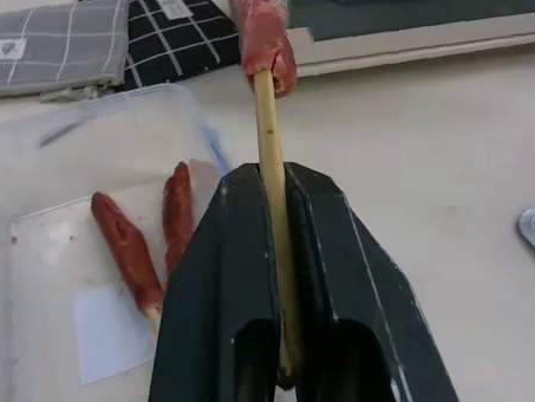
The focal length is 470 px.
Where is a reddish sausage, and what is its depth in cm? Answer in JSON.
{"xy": [261, 41], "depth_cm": 11.8}
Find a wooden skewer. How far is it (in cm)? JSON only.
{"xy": [271, 162], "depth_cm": 8.9}
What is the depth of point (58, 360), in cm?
22.4
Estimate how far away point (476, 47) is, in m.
0.336
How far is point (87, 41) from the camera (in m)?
0.422
